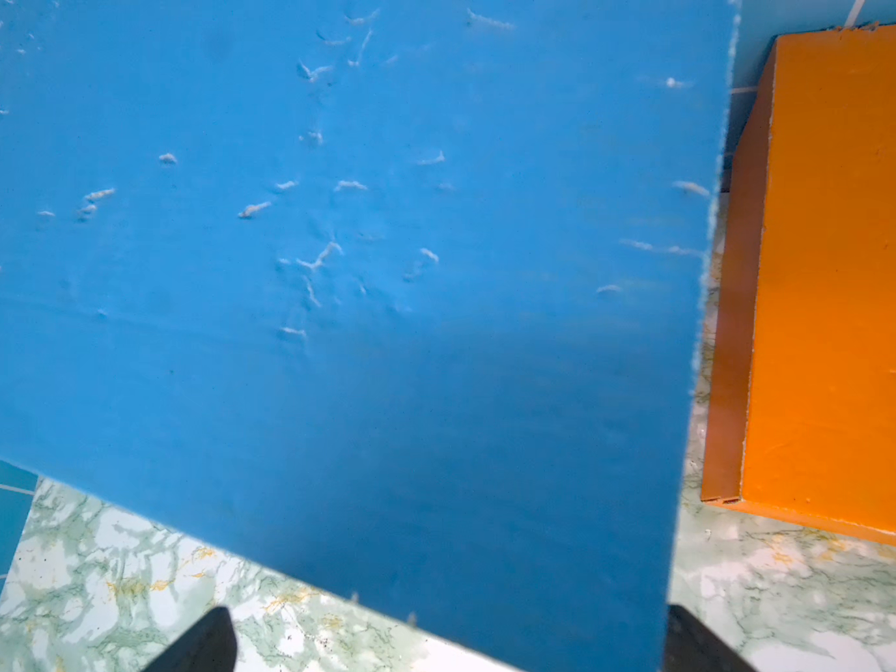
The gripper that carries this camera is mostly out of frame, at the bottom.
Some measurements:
Input: In this wrist-cam shot, is the orange shoebox seen at [872, 435] on the left or the right side of the fingers?
Output: right
Input: What's the approach distance from the fingertips to the orange shoebox seen at [872, 435] in inches? Round it. Digits only.
Output: 6
